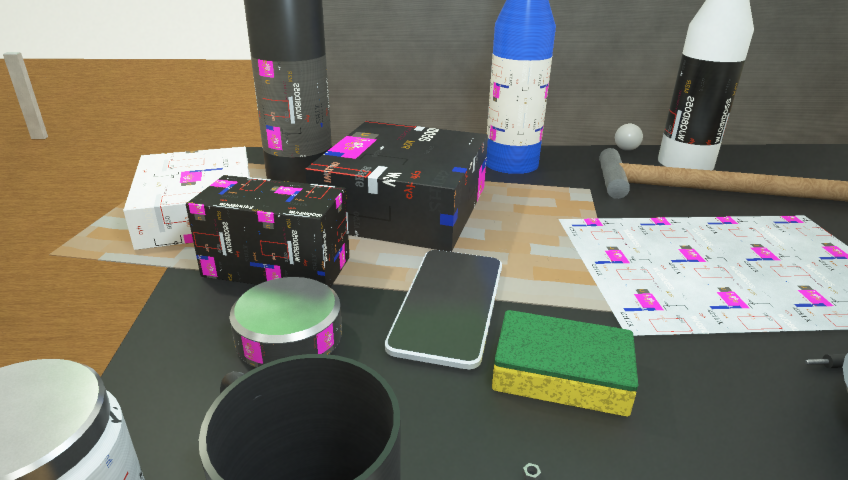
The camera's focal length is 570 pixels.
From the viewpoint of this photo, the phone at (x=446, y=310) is 485 millimeters away.
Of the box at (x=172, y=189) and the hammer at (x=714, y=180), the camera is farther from the hammer.
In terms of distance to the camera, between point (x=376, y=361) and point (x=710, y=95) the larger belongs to point (x=710, y=95).
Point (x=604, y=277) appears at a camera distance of 549 millimeters.
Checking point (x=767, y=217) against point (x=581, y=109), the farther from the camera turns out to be point (x=581, y=109).
